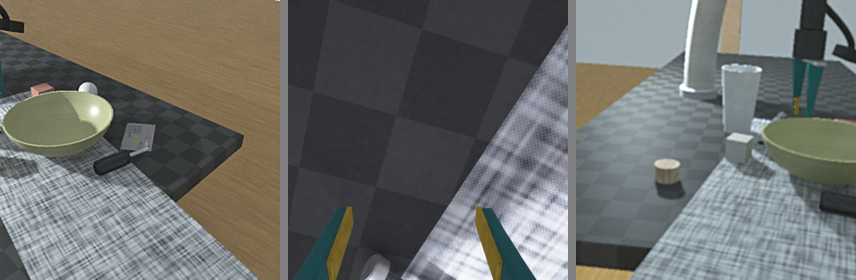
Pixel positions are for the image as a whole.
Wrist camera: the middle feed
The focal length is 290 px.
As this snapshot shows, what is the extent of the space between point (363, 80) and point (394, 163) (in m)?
0.04

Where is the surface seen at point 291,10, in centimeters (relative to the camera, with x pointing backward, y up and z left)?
(-10.7, 5.0, 5.3)

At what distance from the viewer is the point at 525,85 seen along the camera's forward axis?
124 mm

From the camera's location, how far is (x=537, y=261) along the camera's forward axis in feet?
0.51

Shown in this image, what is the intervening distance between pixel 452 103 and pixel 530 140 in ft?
0.13

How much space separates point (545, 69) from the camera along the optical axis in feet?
0.40

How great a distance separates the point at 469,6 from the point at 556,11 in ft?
0.11

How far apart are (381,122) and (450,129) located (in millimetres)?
31

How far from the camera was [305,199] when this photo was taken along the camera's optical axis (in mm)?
136

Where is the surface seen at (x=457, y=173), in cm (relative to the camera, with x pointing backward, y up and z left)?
(-13.6, -1.6, -1.4)

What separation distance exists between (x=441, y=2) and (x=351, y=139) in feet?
0.22

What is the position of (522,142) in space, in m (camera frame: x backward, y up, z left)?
(-0.132, -0.001, -0.042)

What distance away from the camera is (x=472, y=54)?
4.63 inches

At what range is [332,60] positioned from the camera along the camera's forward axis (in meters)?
0.12

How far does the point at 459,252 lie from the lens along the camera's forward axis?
0.15m

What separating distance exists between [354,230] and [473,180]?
2.55 inches

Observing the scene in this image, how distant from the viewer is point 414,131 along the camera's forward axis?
0.13 meters

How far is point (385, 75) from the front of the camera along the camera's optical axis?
0.387 ft
